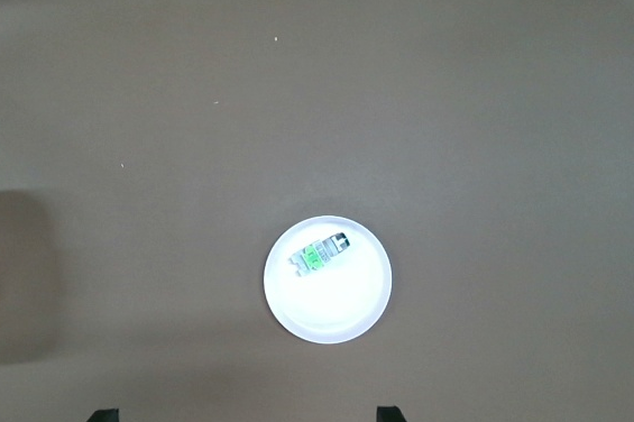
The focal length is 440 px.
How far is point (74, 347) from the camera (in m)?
0.643
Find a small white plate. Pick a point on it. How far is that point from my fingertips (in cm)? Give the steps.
Where the fingertips would meet: at (248, 415), depth ≈ 16.4 cm
Small white plate: at (331, 305), depth ≈ 63.9 cm
Ahead = object depth - fingertip depth = 63.9 - 16.4 = 47.5 cm
Right of the fingertips ≈ 9.0 cm
Down from the fingertips ≈ 1.1 cm
Straight-line distance = sqrt(ahead^2 + right^2 + down^2) = sqrt(47.5^2 + 9.0^2 + 1.1^2) = 48.4 cm
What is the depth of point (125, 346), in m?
0.643
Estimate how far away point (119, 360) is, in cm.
64.4
